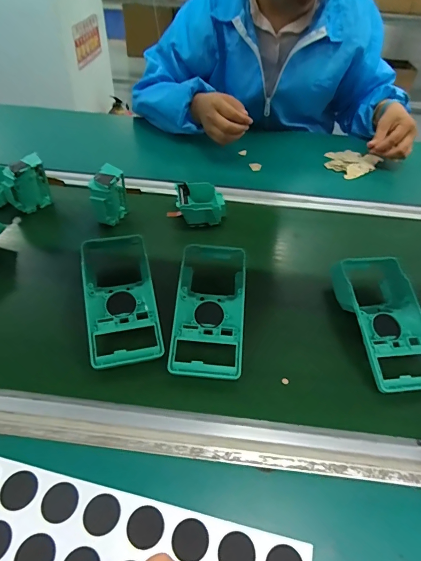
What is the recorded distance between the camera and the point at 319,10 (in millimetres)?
737

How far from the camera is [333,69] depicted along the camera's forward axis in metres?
0.804

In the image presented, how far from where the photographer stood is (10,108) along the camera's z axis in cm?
92.7

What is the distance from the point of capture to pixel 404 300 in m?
0.469

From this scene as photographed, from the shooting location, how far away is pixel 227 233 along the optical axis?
0.640 meters

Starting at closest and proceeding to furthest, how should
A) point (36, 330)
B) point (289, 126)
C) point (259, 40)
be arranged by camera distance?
point (36, 330), point (259, 40), point (289, 126)

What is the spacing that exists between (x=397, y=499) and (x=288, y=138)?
0.763 meters

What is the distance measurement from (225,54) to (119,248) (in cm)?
55.4

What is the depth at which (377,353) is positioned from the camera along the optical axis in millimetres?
423

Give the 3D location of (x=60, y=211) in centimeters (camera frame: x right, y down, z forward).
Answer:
(-25.2, -11.5, 62.9)

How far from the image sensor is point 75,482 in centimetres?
32.1

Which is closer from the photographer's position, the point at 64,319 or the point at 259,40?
the point at 64,319

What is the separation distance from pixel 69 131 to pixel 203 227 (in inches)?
30.24

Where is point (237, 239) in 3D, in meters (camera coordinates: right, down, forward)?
(0.047, -0.072, 0.651)

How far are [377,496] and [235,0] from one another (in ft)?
2.882

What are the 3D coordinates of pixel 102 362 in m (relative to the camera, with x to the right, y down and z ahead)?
(-0.118, 0.090, 0.411)

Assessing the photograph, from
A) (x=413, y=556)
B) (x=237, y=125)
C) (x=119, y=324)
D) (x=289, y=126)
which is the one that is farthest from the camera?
(x=289, y=126)

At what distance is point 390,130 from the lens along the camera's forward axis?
74.5 centimetres

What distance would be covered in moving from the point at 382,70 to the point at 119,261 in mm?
789

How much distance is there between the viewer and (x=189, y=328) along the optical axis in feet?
1.429

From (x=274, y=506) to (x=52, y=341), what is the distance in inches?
15.43

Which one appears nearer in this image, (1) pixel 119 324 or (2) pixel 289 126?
(1) pixel 119 324

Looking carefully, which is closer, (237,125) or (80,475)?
(80,475)
